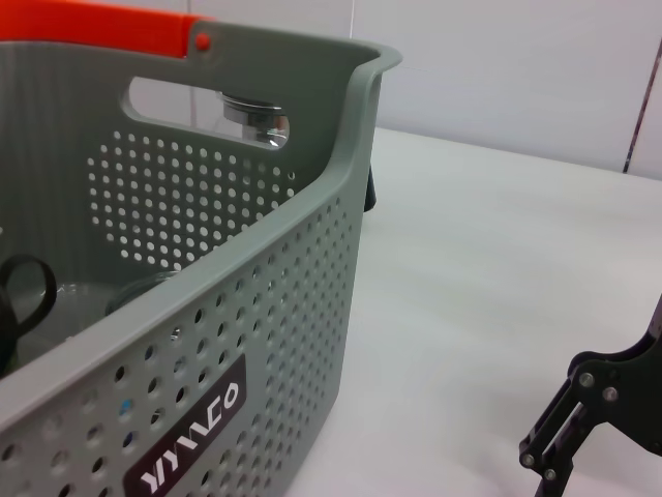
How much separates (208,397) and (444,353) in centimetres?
25.1

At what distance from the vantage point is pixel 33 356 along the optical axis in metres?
0.378

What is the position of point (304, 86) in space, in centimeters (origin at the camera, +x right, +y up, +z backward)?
(-1.0, 8.7, -32.8)

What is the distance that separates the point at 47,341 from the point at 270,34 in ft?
0.752

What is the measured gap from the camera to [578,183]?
740 millimetres

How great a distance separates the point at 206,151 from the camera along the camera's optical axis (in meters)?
0.381

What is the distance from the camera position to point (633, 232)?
0.618 m

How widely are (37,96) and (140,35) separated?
7.9 centimetres

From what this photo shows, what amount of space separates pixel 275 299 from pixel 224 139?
0.174 m

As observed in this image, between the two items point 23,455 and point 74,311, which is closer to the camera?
point 23,455

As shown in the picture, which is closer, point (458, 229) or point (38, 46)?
point (38, 46)

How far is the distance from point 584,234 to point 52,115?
474 mm

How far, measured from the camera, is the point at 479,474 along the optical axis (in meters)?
0.322

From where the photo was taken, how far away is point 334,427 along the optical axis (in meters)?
0.345

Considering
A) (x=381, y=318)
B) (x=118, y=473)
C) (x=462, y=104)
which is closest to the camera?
(x=118, y=473)

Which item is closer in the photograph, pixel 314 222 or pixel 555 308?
pixel 314 222

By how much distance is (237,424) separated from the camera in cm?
21.5

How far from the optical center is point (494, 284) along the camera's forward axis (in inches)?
19.89

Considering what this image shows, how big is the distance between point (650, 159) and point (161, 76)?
26.11 inches

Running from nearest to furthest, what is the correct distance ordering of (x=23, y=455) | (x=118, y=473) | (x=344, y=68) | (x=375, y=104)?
(x=23, y=455) → (x=118, y=473) → (x=375, y=104) → (x=344, y=68)

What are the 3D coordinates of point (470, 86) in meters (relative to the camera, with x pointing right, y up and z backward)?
(0.196, 0.224, -0.851)

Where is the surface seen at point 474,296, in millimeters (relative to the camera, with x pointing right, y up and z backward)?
(116, -34, -486)

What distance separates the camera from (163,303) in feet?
0.495
